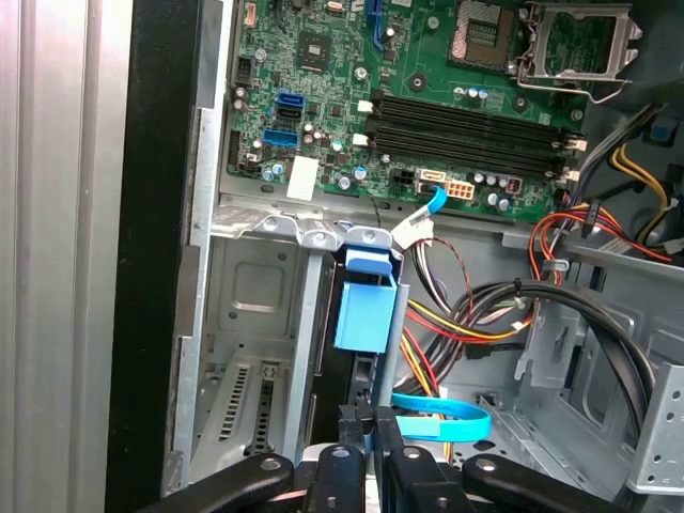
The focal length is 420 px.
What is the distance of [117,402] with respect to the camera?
0.142 m

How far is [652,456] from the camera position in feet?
0.604

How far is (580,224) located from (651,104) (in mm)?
94

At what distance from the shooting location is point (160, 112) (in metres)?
0.127

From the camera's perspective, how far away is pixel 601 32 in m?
0.289

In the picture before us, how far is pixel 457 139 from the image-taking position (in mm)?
293

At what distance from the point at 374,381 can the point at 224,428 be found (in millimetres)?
99

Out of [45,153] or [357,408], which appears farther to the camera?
[45,153]

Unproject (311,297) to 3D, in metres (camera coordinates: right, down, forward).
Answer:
(-0.012, 0.014, 0.163)

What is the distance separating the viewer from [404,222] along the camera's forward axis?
252 millimetres

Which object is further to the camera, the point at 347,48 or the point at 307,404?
the point at 347,48

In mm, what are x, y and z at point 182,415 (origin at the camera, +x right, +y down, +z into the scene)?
(-58, 55, 152)

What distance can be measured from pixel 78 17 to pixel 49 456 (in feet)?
1.060

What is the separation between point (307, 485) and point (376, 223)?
22.4 cm

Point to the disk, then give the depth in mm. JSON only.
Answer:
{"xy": [363, 311], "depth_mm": 163}

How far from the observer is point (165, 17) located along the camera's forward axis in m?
0.123

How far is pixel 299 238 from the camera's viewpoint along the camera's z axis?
0.157 m

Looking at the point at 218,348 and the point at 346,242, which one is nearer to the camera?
the point at 346,242
